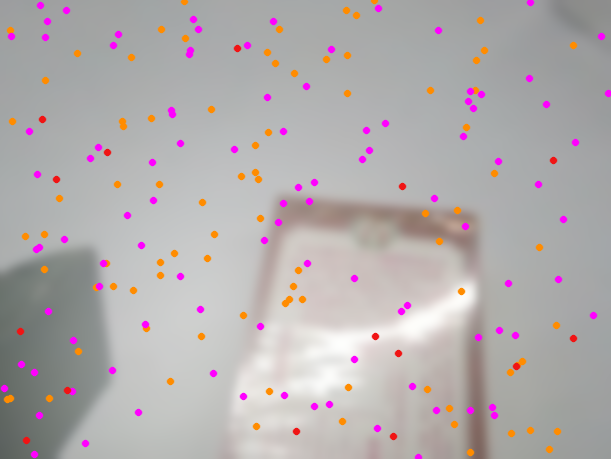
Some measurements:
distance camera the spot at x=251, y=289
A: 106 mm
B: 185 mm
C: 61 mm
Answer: B
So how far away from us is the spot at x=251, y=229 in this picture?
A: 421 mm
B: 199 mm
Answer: B
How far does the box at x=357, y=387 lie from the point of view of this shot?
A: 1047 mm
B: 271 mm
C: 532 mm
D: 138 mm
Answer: D
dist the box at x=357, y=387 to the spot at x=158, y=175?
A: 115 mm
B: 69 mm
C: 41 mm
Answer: A
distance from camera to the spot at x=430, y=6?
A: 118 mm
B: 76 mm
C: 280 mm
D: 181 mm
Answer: C
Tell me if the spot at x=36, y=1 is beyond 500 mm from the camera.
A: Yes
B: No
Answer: B
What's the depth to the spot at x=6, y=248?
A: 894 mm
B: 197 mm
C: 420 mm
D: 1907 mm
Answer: B
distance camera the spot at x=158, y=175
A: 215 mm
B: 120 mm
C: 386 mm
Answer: A
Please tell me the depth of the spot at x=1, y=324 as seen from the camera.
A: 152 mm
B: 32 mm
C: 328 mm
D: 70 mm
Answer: D
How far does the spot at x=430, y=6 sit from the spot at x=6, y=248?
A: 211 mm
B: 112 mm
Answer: A
